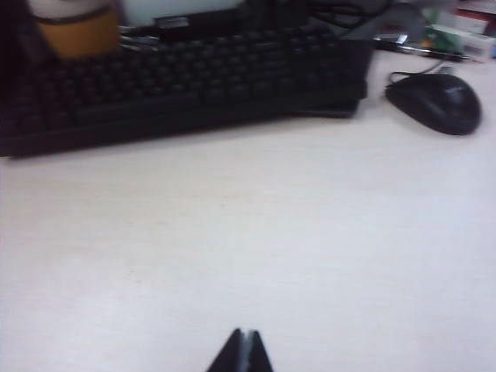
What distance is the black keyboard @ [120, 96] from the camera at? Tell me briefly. 0.394 metres or so.
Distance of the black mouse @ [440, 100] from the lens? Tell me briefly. Around 0.377 metres.
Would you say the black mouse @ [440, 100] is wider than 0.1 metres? no
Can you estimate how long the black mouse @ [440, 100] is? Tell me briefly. Roughly 0.090 metres at its longest.
